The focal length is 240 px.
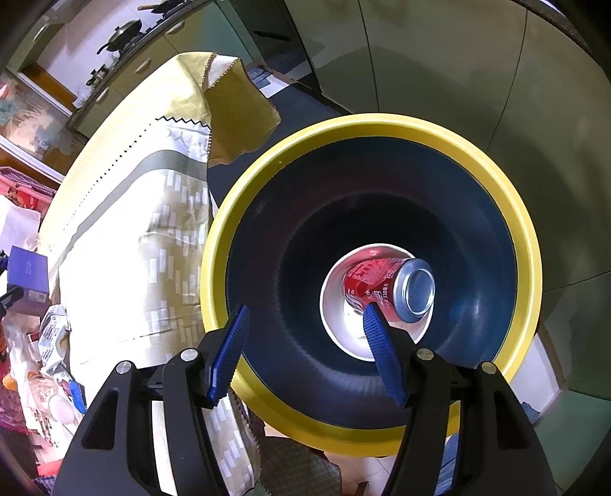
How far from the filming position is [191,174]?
175mm

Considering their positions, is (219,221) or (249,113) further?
(249,113)

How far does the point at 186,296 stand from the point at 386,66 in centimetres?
69.9

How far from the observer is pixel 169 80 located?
0.196m

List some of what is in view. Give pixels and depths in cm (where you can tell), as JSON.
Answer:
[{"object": "red soda can", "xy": [386, 288], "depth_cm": 20.9}, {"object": "yellow-rimmed dark bin", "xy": [529, 267]}]

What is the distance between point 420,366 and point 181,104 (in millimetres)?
279

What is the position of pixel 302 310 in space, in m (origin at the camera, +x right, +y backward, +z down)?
(-0.001, -0.236, 0.061)

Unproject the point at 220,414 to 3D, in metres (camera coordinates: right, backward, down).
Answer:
(-0.058, -0.129, 0.115)

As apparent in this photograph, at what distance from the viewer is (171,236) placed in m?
0.147

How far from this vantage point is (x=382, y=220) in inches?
9.00

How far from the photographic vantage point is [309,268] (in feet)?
0.803

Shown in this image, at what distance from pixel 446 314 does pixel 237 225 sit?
0.209 m

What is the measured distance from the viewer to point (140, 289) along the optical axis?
12.2 cm

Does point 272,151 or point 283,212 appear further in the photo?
point 283,212

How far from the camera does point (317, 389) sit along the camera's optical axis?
16.4 centimetres

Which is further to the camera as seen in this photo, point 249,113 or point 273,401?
point 249,113

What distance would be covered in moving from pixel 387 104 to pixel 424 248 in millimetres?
643

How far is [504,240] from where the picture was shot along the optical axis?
11.8 centimetres
